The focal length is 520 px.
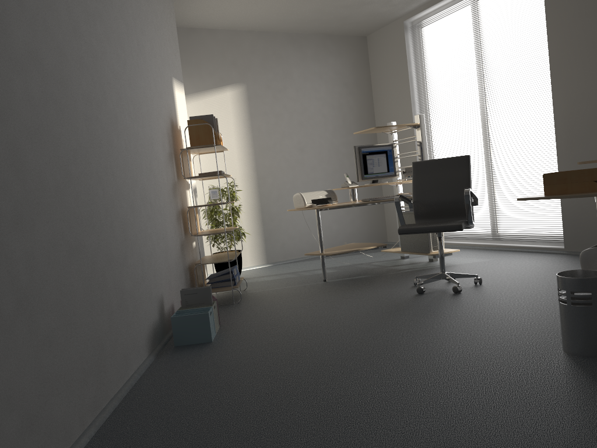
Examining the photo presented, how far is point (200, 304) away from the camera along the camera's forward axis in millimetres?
3607

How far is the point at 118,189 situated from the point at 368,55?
5398 mm

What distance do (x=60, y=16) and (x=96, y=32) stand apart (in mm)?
480

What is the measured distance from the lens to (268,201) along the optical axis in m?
6.66

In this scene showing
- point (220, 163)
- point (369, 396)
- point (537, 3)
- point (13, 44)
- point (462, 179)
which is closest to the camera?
point (13, 44)

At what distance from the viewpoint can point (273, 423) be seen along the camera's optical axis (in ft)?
6.74

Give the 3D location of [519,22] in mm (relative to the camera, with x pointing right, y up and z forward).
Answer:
(2260, 2063, 5296)

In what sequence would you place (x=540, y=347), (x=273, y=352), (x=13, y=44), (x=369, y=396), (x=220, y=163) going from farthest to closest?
(x=220, y=163), (x=273, y=352), (x=540, y=347), (x=369, y=396), (x=13, y=44)

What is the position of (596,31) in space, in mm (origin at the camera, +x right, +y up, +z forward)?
(2617, 1694, 4546)

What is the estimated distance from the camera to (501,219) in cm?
578

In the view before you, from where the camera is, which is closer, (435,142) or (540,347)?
(540,347)

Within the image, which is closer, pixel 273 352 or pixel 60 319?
pixel 60 319

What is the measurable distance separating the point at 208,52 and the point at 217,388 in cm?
480

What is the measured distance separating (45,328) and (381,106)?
613 centimetres

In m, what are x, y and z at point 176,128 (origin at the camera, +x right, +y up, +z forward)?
(-1.11, 0.87, 4.70)

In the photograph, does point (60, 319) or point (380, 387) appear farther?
point (380, 387)

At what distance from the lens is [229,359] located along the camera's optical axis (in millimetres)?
2943

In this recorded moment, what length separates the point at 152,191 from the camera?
3614 millimetres

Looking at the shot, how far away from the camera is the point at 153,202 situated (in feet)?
11.9

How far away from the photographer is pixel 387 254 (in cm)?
649

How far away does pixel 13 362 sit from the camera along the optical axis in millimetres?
1658

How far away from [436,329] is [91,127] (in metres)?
2.21

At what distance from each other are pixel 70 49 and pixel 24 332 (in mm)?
1376
